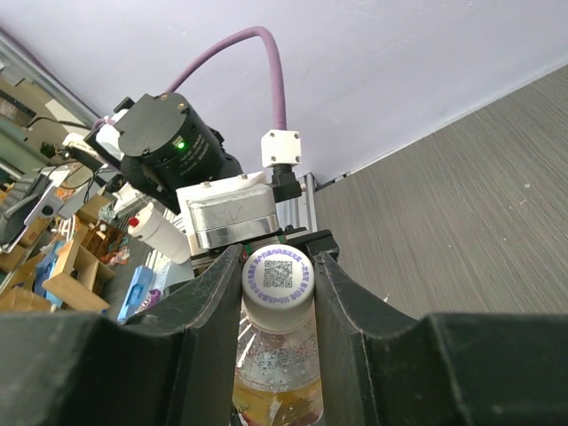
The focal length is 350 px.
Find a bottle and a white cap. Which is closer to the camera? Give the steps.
Bottle: pixel (277, 392), depth ≈ 15.7 cm
White cap: pixel (277, 271), depth ≈ 13.4 cm
Compare the depths: 13.4 < 15.7
Closer: white cap
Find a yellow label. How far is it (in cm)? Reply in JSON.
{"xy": [298, 407], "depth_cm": 17.3}
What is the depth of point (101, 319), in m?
0.040
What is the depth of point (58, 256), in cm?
266.2
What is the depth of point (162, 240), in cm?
86.2
